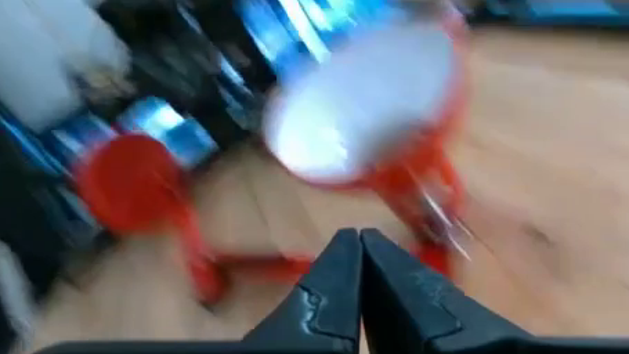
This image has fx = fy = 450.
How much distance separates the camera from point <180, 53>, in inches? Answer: About 18.8 inches from the camera.
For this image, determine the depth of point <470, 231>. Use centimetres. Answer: About 31.0 centimetres from the camera.
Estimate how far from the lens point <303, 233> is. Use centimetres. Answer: It's 42.6 centimetres away.
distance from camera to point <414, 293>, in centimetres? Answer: Close to 7.1 centimetres.
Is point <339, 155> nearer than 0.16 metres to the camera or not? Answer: Nope
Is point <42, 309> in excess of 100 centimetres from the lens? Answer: Nope
